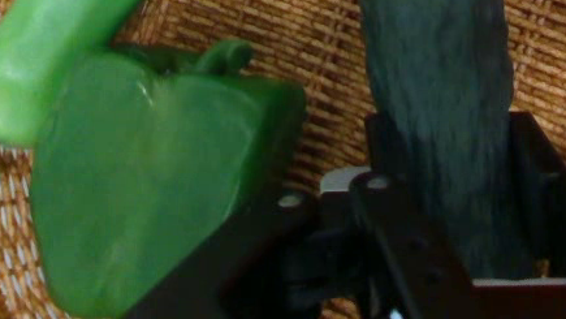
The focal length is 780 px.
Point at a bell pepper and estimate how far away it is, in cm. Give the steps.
Position in the image: (158, 139)
Edge pixels: (38, 244), (250, 53)
Size in pixels = √((250 - 38)² + (244 - 53)²) = 285 px
Real size ≈ 7.8 cm
Depth = focal length · real size / size in pixels = 780 · 7.8 / 285 = 21.3 cm
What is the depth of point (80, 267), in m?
0.21
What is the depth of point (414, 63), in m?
0.18
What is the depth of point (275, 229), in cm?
13.5
